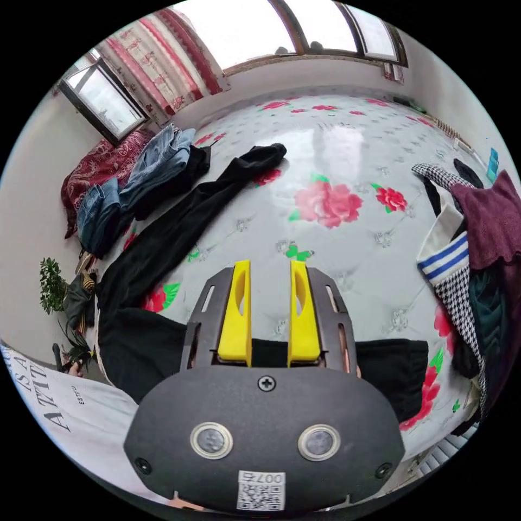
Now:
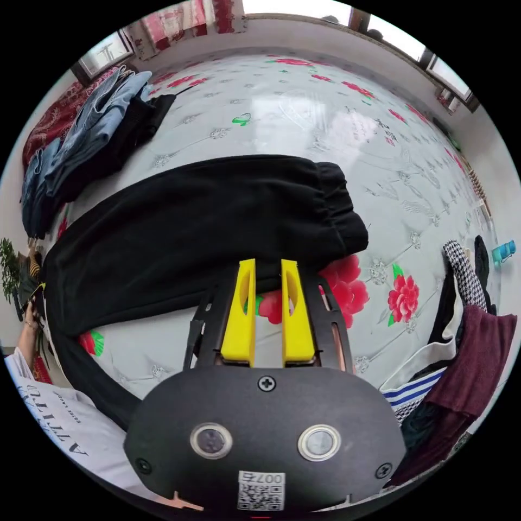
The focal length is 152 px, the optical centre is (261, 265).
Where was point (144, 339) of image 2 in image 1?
[224, 262]
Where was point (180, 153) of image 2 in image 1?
hidden
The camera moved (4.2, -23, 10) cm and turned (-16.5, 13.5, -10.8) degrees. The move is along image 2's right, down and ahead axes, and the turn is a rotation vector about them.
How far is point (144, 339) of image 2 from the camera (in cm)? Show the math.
In image 1: (224, 262)
Lens distortion: too large to triangulate
Depth by eye ≈ 17.8 cm
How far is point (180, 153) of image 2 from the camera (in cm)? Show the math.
In image 1: hidden, so can't triangulate
Depth by eye ≈ 21.8 cm
